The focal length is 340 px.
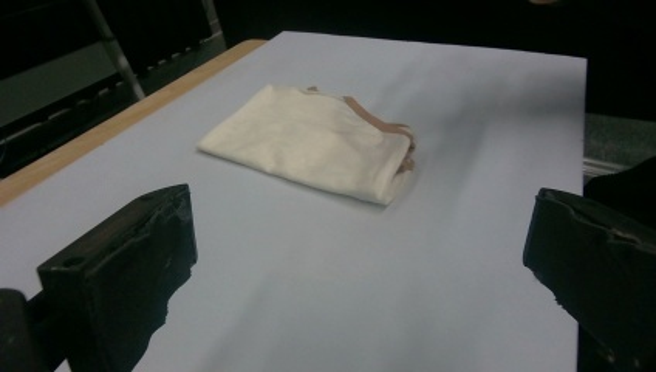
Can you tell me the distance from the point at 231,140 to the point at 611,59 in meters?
1.151

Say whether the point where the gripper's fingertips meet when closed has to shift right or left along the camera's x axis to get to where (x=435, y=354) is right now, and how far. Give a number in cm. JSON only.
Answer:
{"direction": "right", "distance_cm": 5.4}

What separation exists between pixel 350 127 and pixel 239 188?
13.3 centimetres

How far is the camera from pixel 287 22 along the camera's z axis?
2.546 ft

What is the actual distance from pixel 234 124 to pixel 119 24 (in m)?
1.651

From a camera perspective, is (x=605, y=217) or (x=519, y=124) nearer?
(x=605, y=217)

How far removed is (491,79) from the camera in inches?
17.07

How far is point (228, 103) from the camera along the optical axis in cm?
46.1

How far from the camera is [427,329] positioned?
209 millimetres

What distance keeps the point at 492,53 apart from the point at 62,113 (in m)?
2.083

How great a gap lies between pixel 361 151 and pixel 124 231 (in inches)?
10.94

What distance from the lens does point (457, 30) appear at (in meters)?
0.832

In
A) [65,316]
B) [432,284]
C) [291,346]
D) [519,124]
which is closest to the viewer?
[65,316]

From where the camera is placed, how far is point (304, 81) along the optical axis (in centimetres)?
48.8

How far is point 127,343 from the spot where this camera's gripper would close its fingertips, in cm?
7.3

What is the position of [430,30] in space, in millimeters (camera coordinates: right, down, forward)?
(252, -383, 821)

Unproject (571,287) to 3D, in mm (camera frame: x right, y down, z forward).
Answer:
(55, 23, 75)

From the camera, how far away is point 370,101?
0.424 metres

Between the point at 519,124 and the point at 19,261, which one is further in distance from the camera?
the point at 519,124

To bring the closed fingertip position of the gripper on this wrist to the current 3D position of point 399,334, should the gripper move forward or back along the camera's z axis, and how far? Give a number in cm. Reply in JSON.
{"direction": "forward", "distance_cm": 9.5}

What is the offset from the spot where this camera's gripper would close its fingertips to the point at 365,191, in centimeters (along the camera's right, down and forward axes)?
(2.2, -0.3, 17.0)

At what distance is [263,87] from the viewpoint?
44.5cm

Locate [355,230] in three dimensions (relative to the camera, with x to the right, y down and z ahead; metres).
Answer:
(0.022, 0.036, 0.274)

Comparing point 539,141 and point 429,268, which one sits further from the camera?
point 539,141

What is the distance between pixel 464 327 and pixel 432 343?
23mm

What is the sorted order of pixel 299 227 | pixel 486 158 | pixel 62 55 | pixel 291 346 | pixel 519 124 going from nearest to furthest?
pixel 291 346, pixel 299 227, pixel 486 158, pixel 519 124, pixel 62 55

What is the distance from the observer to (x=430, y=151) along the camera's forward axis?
0.339 meters
